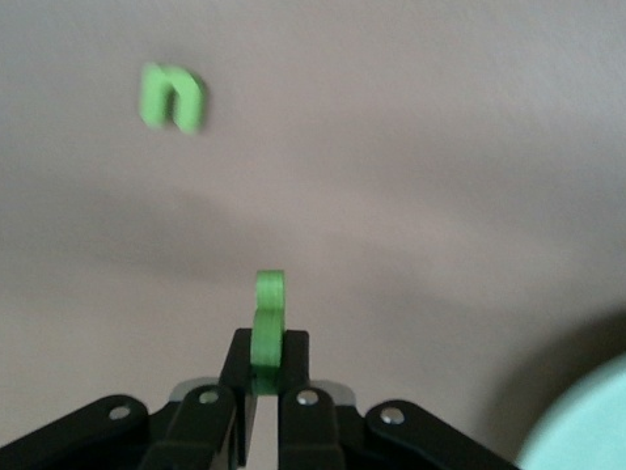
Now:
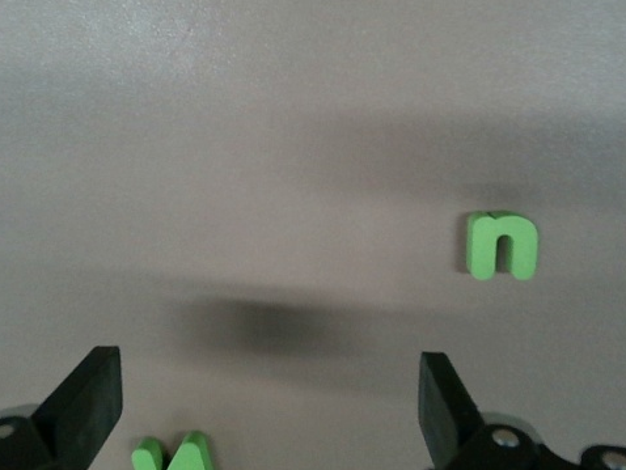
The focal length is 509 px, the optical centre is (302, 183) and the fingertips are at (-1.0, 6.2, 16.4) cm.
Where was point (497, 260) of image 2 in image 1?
[166, 111]
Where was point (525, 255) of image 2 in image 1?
[187, 108]
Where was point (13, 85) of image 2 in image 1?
out of view
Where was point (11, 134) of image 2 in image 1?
out of view
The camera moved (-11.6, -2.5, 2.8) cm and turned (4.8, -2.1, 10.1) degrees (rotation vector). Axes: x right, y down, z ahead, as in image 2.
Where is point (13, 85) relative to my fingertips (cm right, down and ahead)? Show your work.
Same point in image 1: out of view, so can't triangulate
Depth ~ 19.0 cm
Right of the camera = (x - centre x) * depth / focal length = (13 - 302) * 19.0 / 509 = -10.8 cm
Down from the camera = (y - centre y) * depth / focal length = (85 - 183) * 19.0 / 509 = -3.7 cm
Offset = (right, down, depth) - fingertips = (-10.8, -3.7, 19.0) - (-1.0, 6.2, 16.4) = (-9.8, -9.9, 2.6) cm
Would the fingertips close on that exact spot? no
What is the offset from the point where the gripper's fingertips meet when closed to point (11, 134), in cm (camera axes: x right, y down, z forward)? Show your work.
Same point in image 1: out of view, so can't triangulate
Depth ~ 19.4 cm
Right of the camera = (x - centre x) * depth / focal length = (11 - 302) * 19.4 / 509 = -11.1 cm
Down from the camera = (y - centre y) * depth / focal length = (134 - 183) * 19.4 / 509 = -1.9 cm
Offset = (right, down, depth) - fingertips = (-11.1, -1.9, 19.4) - (-1.0, 6.2, 16.4) = (-10.1, -8.1, 3.0) cm
Would the fingertips close on that exact spot? no
